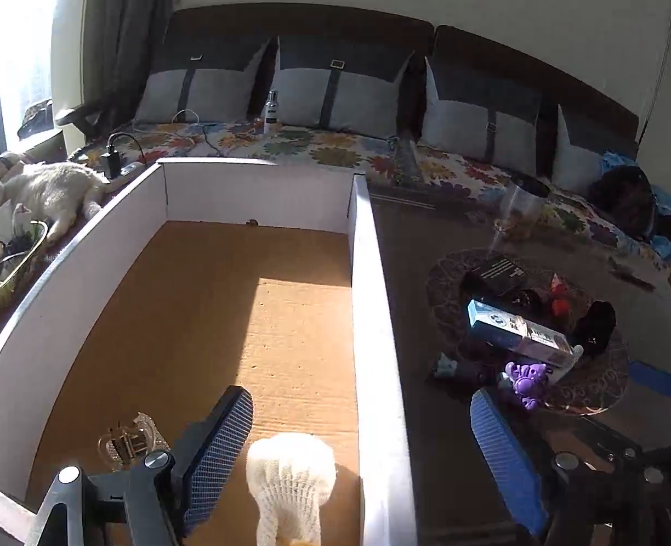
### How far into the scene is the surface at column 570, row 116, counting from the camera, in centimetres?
about 123.5 centimetres

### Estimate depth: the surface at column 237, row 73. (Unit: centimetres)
about 122.7 centimetres

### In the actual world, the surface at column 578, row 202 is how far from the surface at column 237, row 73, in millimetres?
about 1581 millimetres

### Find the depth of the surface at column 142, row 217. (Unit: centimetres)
about 40.8 centimetres

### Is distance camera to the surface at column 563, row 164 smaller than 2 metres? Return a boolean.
true

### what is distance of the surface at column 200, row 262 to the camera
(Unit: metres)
about 0.415 metres

